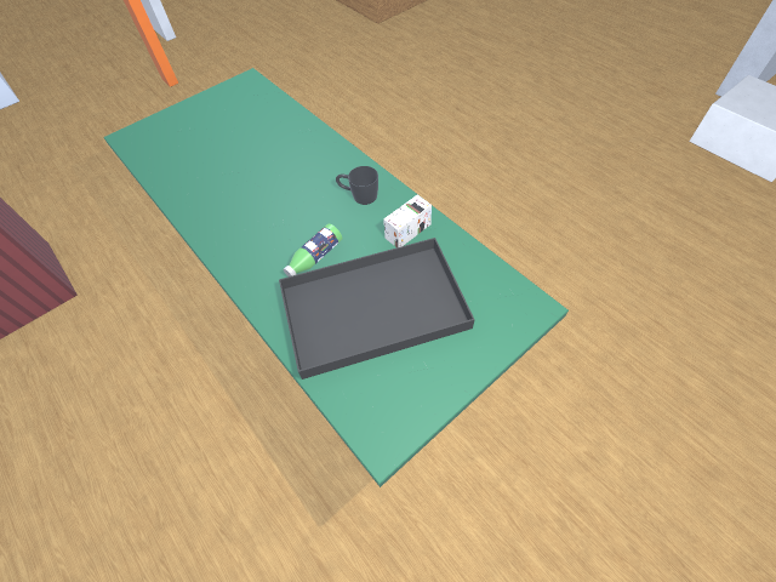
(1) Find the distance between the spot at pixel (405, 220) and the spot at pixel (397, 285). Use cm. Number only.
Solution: 15.9
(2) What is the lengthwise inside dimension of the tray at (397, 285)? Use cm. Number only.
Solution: 37.5
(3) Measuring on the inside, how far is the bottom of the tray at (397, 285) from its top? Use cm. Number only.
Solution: 3.6
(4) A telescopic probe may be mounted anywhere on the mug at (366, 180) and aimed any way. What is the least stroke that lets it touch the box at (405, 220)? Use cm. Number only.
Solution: 10.9
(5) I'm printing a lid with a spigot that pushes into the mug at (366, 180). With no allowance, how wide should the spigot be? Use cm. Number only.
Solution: 7.6
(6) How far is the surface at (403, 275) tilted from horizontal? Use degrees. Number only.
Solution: 0
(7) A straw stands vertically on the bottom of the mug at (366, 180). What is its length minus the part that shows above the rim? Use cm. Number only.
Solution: 7.0
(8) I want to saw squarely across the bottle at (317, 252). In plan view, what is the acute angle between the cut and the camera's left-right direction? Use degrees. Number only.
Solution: 43
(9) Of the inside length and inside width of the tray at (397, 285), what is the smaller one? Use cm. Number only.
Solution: 23.3
